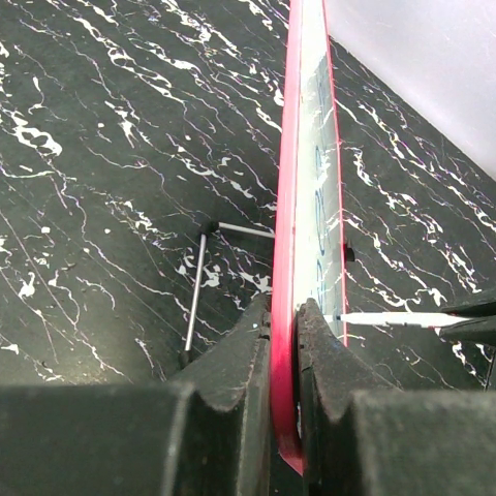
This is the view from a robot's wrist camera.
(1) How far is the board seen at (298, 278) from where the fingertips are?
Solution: Approximately 0.7 inches.
